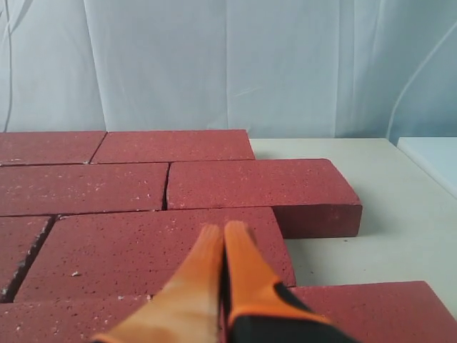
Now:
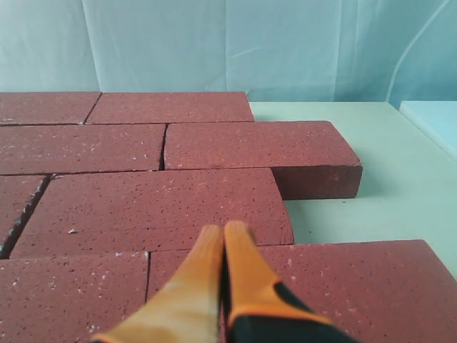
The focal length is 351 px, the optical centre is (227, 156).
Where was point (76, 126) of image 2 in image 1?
[82, 165]
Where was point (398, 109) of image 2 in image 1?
[396, 146]
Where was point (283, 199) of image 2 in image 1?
[285, 238]
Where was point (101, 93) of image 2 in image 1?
[106, 133]
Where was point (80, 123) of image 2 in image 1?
[85, 162]
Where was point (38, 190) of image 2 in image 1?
[43, 231]
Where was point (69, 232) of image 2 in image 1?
[73, 275]
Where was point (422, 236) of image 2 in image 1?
[423, 277]
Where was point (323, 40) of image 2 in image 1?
[321, 80]
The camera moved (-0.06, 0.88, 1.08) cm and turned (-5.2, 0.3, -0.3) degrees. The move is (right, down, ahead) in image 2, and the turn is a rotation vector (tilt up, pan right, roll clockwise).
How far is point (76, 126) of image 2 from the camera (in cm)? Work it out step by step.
Match in image 1: (82, 165)
Lens distortion: small
Corrected for the turn = (82, 165) rotated by (5.2, -0.3, 0.3) degrees = (80, 132)
Disparity in y = 132 − 126 = 6 px, too small to triangulate
Depth ≈ 48.1 cm
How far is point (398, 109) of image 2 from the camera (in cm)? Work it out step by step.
Match in image 1: (396, 146)
Lens distortion: small
Corrected for the turn = (396, 146) rotated by (5.2, -0.3, 0.3) degrees = (395, 115)
Disparity in y = 115 − 109 = 6 px, too small to triangulate
Depth ≈ 70.8 cm
